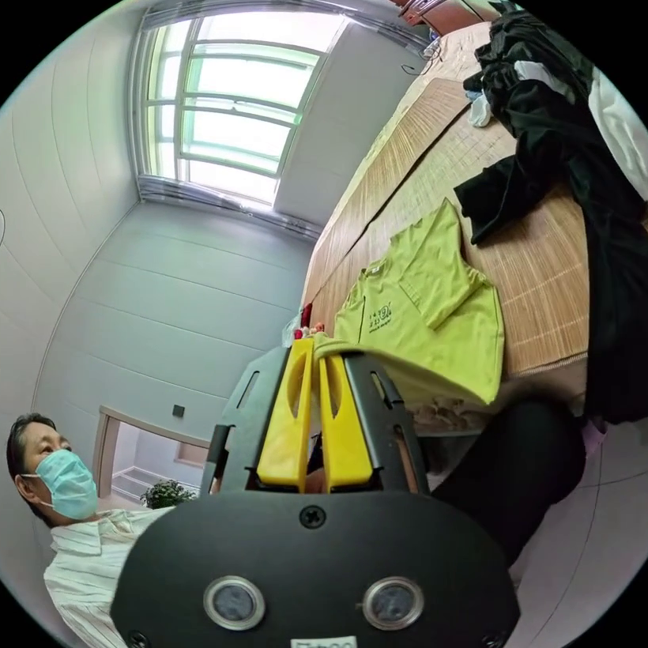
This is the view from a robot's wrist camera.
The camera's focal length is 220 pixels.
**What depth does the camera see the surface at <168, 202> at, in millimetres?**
I'd say 2174 millimetres.

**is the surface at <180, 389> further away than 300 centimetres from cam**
no

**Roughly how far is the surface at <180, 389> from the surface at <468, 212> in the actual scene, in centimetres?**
Close to 211.7 centimetres.

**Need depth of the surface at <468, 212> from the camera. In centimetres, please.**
30.6 centimetres, roughly.

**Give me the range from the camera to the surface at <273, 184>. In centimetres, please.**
The surface at <273, 184> sits about 229.0 centimetres away.

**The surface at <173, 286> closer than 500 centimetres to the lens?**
yes

